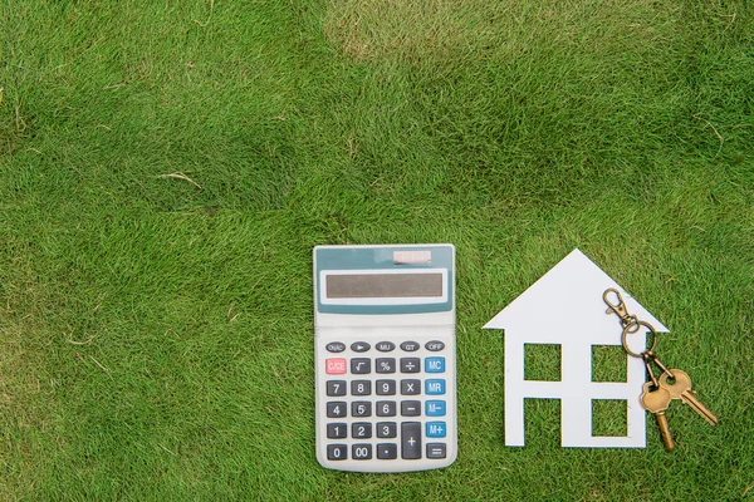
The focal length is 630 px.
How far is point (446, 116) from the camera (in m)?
0.497
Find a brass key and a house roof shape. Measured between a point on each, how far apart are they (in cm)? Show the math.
Brass key: at (657, 409), depth ≈ 48.1 cm
House roof shape: at (568, 304), depth ≈ 49.1 cm
Offset in the image plane ≈ 10.3 cm
Depth offset = 49.1 − 48.1 = 1.0 cm
Total distance = √(offset in the image plane² + depth offset²) = √(10.3² + 1.0²) = 10.3 cm
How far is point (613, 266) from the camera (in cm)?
49.3
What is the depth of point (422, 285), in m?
0.478
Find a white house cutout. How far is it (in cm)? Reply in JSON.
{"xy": [574, 335], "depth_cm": 49.1}
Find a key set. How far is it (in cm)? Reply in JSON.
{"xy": [666, 379], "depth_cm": 48.6}
